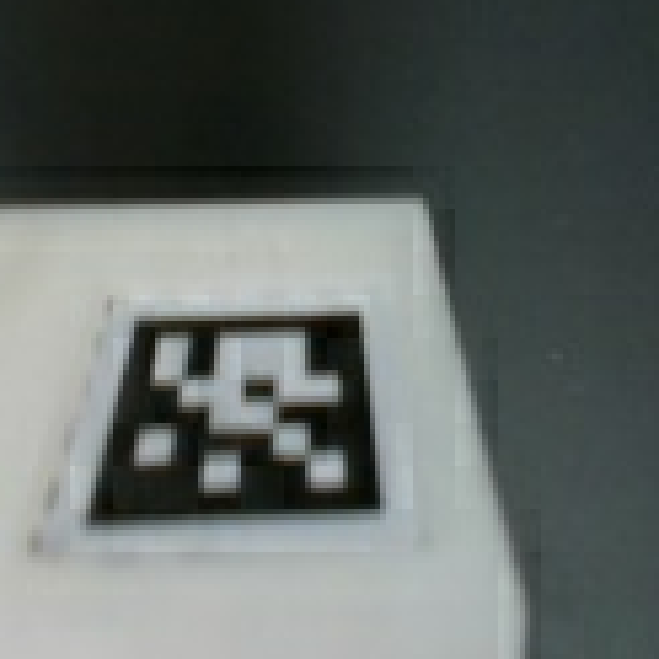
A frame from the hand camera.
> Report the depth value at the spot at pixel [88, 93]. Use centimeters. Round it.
14
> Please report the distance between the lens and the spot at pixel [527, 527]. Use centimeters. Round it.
15
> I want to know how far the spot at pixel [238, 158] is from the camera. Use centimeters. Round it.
14
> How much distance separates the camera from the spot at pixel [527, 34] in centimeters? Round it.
13
